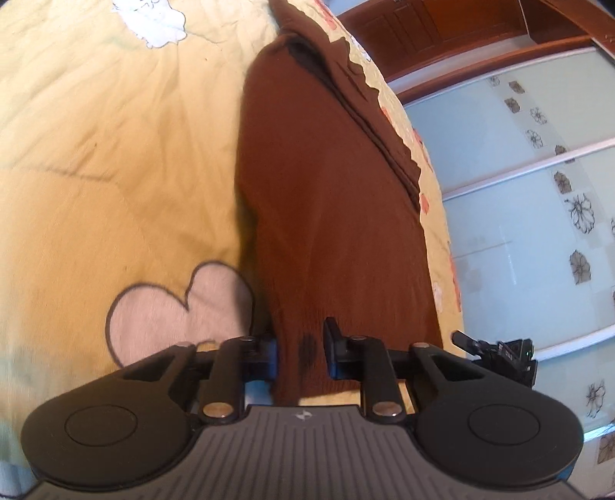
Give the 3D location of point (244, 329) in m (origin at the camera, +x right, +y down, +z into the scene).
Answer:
(-0.031, 0.039, 0.149)

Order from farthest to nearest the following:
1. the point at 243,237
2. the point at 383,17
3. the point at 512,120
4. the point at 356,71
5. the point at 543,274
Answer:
1. the point at 383,17
2. the point at 512,120
3. the point at 543,274
4. the point at 356,71
5. the point at 243,237

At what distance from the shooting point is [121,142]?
0.348 ft

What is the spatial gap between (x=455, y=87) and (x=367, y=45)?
1.220 m

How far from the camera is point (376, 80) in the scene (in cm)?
65.7

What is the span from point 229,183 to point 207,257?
0.048m

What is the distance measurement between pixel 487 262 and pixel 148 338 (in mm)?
1162

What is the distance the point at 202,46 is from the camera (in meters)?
0.156

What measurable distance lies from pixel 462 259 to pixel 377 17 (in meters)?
2.194

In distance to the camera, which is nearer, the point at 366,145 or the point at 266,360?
the point at 266,360

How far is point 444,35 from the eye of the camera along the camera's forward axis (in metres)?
1.848

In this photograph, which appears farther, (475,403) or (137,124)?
(137,124)

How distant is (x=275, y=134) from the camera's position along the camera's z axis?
0.649ft

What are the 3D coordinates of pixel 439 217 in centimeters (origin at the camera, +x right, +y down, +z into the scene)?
(39.4, -11.2, 76.1)

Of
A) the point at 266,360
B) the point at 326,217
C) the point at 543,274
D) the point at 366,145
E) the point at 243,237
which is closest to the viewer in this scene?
the point at 266,360

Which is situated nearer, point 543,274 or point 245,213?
point 245,213

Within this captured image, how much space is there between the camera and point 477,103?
1.207 m

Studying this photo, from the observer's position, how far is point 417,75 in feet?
7.337

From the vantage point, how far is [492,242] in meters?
0.969

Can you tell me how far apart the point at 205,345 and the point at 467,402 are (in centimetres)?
11.3

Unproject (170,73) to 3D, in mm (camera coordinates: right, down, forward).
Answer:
(-78, -107, 131)

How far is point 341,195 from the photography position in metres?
0.249

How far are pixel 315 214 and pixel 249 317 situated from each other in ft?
0.290
